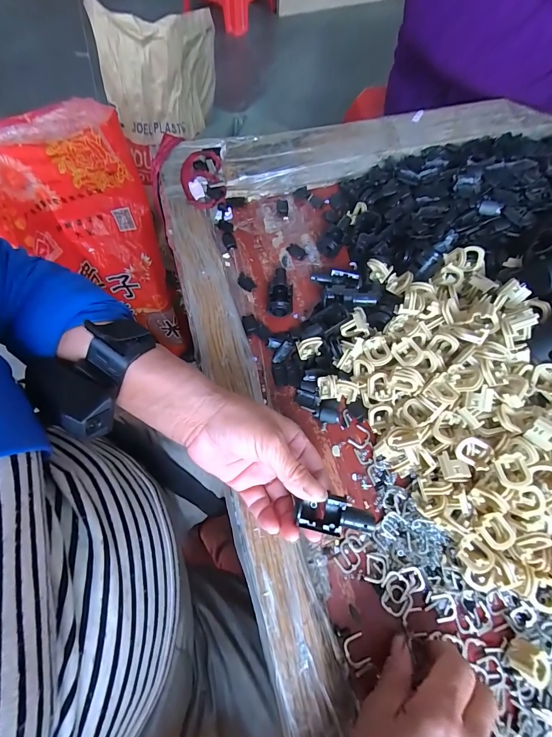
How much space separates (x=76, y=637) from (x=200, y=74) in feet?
3.575

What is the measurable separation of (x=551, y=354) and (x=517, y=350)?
0.085 ft

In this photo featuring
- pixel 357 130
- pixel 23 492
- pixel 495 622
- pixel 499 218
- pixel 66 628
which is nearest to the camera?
pixel 23 492

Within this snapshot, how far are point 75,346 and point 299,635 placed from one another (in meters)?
0.265

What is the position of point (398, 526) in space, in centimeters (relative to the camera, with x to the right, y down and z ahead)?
(10.1, 13.1, 28.6)

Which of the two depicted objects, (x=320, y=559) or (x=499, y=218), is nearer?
(x=320, y=559)

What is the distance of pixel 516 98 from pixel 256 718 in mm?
779

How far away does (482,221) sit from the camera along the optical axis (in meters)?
0.355

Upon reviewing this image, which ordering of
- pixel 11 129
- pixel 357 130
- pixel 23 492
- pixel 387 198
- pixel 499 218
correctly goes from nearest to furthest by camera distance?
pixel 23 492 → pixel 499 218 → pixel 387 198 → pixel 357 130 → pixel 11 129

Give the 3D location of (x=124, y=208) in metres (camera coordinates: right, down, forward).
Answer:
(-0.310, -0.327, 0.667)

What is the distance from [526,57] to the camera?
1.389 feet

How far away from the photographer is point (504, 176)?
1.208 ft

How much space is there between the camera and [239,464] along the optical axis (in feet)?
0.827

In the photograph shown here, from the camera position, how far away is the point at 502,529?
269 millimetres

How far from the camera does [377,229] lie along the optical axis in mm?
369

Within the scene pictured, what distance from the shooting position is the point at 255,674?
348 millimetres

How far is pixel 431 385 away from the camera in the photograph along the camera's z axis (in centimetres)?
28.7

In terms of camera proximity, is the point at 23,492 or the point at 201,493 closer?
the point at 23,492

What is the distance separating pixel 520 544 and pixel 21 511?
1.103 ft

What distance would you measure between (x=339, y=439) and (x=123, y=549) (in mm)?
197

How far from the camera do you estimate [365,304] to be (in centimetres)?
33.5

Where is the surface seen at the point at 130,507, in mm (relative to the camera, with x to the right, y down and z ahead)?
(-122, 116, 281)
